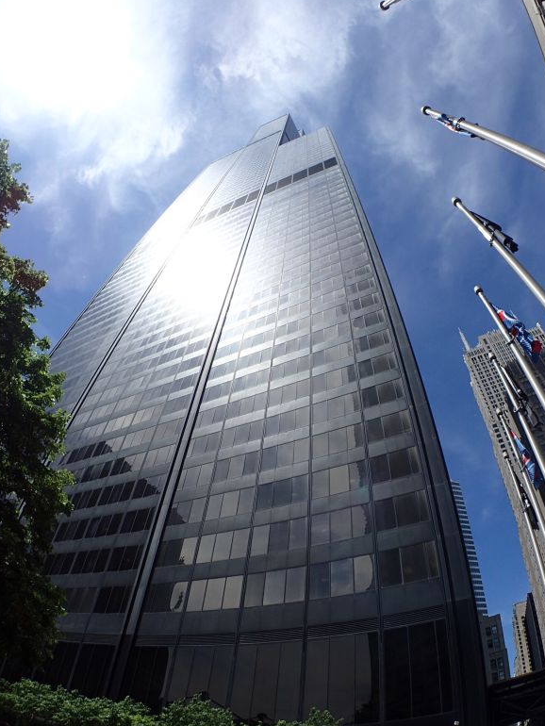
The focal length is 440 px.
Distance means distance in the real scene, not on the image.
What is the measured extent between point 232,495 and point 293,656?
12790 millimetres

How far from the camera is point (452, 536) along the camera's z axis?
27.0 meters

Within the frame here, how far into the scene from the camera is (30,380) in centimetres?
1558

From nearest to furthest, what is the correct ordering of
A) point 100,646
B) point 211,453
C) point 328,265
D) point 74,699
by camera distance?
point 74,699 < point 100,646 < point 211,453 < point 328,265

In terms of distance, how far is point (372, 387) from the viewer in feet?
124

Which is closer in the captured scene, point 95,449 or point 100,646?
point 100,646

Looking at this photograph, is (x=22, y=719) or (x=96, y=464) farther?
(x=96, y=464)

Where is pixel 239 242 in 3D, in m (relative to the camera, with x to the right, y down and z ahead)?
(-5.90, -21.64, 79.81)

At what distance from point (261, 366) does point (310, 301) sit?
11084 mm

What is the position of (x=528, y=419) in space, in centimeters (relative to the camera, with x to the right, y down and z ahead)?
(985, 217, 1723)

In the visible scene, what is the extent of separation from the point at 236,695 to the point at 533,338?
83.4 ft

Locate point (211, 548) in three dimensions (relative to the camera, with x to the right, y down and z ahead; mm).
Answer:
(-4616, 14034, 33266)

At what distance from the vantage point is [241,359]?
164 ft

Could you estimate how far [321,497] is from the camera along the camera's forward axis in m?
32.4

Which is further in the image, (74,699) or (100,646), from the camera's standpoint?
(100,646)

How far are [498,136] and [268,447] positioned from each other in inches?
1190

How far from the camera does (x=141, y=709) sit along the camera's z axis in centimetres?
2441

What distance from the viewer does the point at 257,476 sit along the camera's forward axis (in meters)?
36.2

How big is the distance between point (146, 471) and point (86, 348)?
41.6 meters

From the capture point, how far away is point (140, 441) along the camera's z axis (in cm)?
4745

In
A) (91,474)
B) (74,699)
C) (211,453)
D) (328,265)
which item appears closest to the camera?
(74,699)

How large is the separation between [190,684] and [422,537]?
17.1 meters

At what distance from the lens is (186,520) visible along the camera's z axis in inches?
1435
